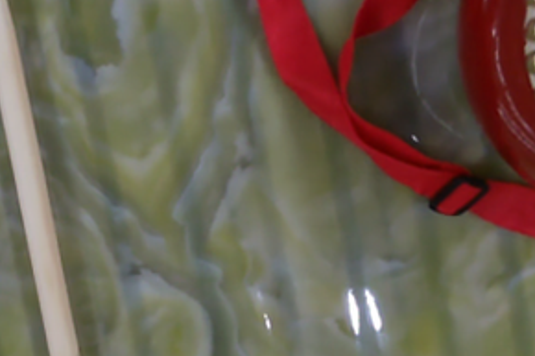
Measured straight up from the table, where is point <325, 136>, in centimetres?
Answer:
about 0 cm
